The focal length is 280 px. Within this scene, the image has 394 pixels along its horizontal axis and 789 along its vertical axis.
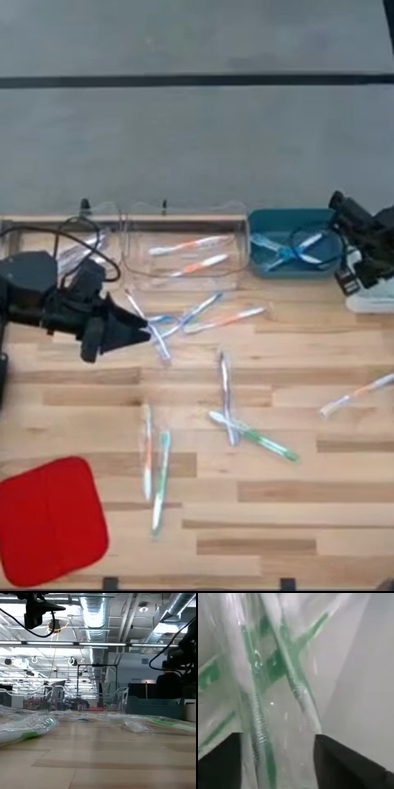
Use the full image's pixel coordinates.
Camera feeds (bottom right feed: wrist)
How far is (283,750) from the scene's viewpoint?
15.2 centimetres

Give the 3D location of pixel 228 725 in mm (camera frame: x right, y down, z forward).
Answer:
(-33, 17, 136)

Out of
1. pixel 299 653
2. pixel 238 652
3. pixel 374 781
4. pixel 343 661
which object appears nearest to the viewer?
pixel 374 781

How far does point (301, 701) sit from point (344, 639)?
47 mm

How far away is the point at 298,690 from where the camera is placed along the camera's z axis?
0.491 ft

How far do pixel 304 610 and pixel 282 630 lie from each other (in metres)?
0.017

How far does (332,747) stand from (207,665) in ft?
0.238

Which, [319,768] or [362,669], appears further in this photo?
[362,669]

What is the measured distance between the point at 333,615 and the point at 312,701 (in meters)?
0.049

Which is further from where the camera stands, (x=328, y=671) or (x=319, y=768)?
(x=328, y=671)

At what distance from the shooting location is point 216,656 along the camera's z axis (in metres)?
0.132

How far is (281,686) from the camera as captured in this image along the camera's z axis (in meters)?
0.146

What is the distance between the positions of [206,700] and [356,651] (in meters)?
0.090

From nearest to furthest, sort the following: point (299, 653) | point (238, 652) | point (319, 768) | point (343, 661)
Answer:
point (319, 768)
point (238, 652)
point (299, 653)
point (343, 661)

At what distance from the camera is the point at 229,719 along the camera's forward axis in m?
0.136

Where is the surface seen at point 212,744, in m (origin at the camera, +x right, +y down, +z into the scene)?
(-0.041, 0.026, 0.134)

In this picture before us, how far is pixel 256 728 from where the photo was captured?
0.132 meters

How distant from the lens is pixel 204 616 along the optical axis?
130mm

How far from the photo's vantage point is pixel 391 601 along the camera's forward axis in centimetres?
16.1

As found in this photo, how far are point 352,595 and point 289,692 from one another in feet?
0.207

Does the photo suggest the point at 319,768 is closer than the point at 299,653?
Yes

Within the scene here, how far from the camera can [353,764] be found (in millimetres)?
81

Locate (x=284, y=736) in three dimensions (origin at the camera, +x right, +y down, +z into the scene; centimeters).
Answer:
(-0.7, 2.5, 15.2)
